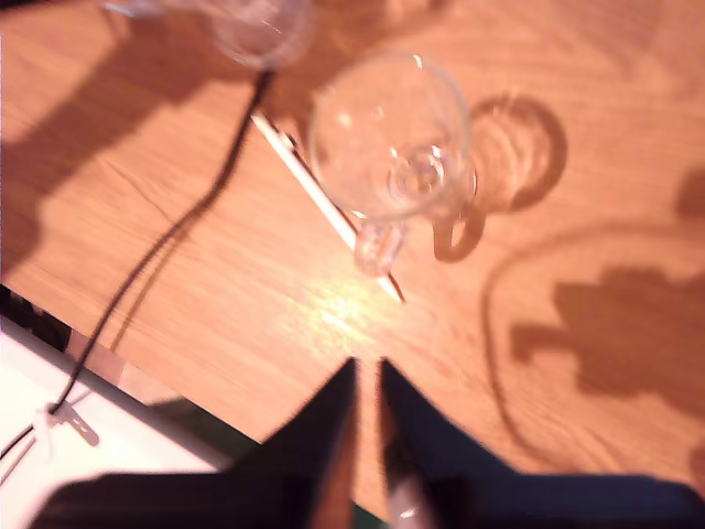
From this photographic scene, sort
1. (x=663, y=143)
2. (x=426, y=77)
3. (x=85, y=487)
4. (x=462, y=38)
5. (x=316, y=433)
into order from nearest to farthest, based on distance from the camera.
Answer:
(x=85, y=487), (x=316, y=433), (x=426, y=77), (x=663, y=143), (x=462, y=38)

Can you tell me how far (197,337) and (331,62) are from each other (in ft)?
0.660

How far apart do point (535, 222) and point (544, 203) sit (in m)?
0.011

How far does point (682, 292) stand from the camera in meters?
0.264

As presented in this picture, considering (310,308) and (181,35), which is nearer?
(310,308)

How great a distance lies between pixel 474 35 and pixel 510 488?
0.950 ft

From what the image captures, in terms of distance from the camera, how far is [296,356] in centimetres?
32.2

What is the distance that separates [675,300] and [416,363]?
0.143 m

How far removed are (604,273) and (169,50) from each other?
1.030 feet

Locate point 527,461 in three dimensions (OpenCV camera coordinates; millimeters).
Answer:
(95, 111, 285)

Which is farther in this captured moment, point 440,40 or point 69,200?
point 69,200

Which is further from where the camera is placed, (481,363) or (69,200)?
(69,200)

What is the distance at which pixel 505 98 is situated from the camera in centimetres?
28.8

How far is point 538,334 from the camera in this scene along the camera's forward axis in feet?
0.929

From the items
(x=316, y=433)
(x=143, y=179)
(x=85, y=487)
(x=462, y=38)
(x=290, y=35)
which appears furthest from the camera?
(x=143, y=179)

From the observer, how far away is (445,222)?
0.976 ft

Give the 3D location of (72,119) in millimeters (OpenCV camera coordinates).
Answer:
(-210, -106, 369)

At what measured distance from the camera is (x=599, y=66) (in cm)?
27.5

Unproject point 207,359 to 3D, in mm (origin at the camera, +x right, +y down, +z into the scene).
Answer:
(-102, 64, 339)

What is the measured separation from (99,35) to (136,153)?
9.2 cm

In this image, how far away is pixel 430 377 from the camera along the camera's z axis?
0.300 metres

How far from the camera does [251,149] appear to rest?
0.331 m

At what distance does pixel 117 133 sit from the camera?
0.359 meters
